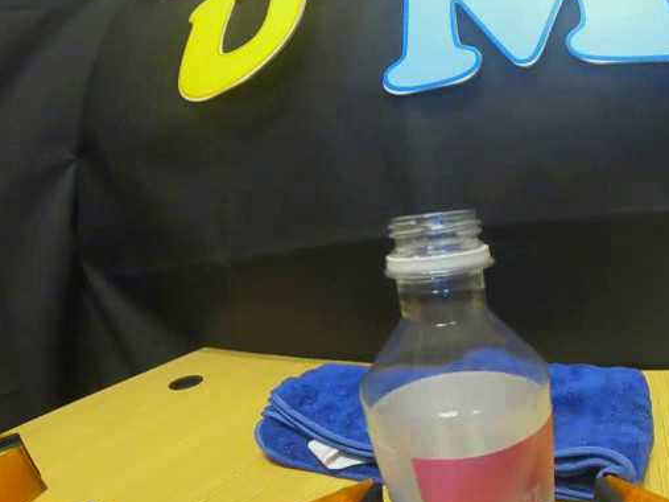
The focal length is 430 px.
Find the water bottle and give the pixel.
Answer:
[465, 457]

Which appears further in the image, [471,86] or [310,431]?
[471,86]

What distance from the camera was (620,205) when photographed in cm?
27.9

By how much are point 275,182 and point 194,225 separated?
177 millimetres

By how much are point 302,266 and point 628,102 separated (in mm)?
379

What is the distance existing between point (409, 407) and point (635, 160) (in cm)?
30.9

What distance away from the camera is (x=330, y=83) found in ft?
1.42

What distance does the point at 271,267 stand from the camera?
0.51m

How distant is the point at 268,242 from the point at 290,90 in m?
0.20

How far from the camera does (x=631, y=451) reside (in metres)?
0.14

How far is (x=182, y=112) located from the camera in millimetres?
594

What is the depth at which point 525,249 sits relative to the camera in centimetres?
33.2

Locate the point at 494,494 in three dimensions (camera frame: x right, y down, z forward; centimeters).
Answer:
(3.4, 6.7, 8.0)

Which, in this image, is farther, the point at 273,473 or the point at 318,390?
the point at 318,390

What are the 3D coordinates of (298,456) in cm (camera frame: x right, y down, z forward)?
(-3.4, 15.4, 25.9)

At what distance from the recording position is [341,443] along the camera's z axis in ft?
0.81

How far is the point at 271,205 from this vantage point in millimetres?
498

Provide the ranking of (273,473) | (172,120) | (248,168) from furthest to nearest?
(172,120), (248,168), (273,473)
